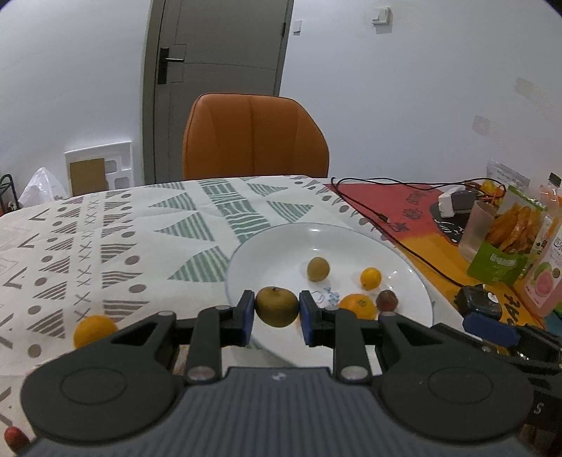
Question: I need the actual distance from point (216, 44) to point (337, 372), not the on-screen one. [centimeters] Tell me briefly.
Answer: 175.5cm

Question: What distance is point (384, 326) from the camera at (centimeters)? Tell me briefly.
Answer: I'd estimate 8.7cm.

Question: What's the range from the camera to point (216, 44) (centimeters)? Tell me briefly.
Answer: The depth is 126.9cm.

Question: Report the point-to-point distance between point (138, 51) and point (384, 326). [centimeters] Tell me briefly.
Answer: It's about 171.8cm.

